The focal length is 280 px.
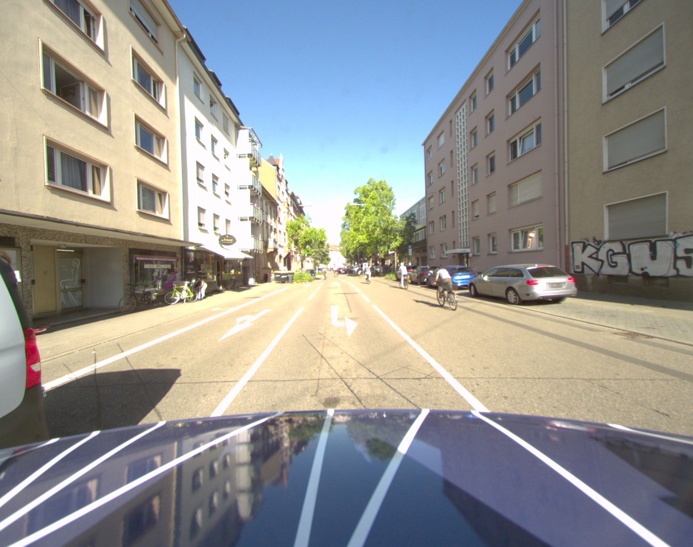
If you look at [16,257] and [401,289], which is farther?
[401,289]

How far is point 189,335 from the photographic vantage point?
292 inches

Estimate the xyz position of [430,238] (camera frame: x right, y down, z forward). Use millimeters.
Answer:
(9393, -3946, 32462)

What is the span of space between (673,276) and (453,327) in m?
7.98

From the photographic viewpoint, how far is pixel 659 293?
10105mm

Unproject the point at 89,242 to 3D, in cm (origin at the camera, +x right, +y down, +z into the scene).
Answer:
(-873, -106, 898)

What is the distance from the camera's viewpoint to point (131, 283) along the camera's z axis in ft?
35.2

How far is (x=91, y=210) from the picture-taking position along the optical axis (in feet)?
29.9

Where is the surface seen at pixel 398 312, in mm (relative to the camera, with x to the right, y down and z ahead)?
(1799, 1390, 10263)

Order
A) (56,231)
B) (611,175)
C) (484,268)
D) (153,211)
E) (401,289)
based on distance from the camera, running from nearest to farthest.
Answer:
1. (56,231)
2. (611,175)
3. (153,211)
4. (401,289)
5. (484,268)

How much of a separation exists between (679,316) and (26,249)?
17860 mm

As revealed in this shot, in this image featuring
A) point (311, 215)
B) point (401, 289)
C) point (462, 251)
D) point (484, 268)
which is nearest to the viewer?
point (401, 289)

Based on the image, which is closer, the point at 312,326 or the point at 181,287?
the point at 312,326

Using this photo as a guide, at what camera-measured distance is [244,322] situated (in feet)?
29.5

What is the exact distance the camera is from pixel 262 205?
32.7 metres

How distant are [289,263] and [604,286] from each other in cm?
4583

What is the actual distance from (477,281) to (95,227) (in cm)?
1531

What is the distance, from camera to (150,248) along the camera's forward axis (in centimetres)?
1214

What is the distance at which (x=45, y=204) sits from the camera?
7.56m

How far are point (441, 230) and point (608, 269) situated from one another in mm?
18159

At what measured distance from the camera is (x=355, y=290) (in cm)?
1956

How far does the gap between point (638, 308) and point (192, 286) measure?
17779 mm

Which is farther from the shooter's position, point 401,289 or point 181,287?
point 401,289
